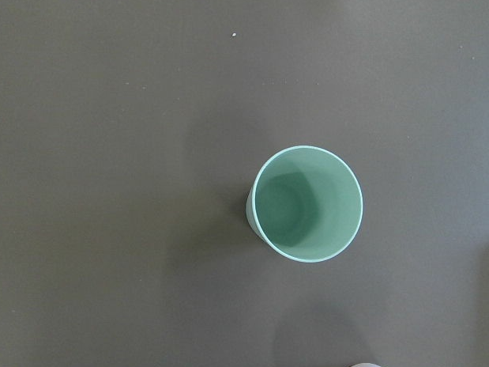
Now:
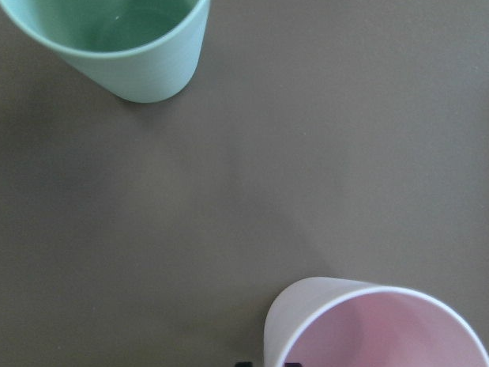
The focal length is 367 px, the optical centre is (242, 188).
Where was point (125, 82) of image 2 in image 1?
[292, 253]
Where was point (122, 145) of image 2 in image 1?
[257, 265]
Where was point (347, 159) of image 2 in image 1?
[391, 287]
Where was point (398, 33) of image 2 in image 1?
[428, 209]
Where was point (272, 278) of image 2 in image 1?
[339, 360]
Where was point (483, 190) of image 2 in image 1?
[468, 314]
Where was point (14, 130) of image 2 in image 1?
[193, 250]
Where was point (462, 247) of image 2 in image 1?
[453, 349]
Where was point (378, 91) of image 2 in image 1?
[412, 245]
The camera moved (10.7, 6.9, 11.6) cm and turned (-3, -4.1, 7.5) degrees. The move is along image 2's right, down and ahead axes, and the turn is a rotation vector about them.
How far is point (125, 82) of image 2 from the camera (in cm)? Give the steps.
In image 1: (292, 253)
Lens distortion: small
Without the rotation = (292, 253) rotated by (3, 4.1, -7.5) degrees = (325, 225)
Shift in x = 325 - 125 = 200 px
Pixels from centre = 325 - 242 = 83 px
Depth = (focal length * move right - pixels from centre * move ahead) / shift = (367 * 10.7 - 83 * 11.6) / 200 = (3926.9 - 962.8) / 200 = 2964.1 / 200 = 14.8 cm
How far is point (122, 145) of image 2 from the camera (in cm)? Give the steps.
In image 1: (257, 265)
Lens distortion: small
Without the rotation = (257, 265) rotated by (3, 4.1, -7.5) degrees = (292, 241)
Shift in x = 292 - 122 = 170 px
Pixels from centre = 292 - 242 = 50 px
Depth = (focal length * move right - pixels from centre * move ahead) / shift = (367 * 10.7 - 50 * 11.6) / 170 = (3926.9 - 580) / 170 = 3346.9 / 170 = 19.7 cm
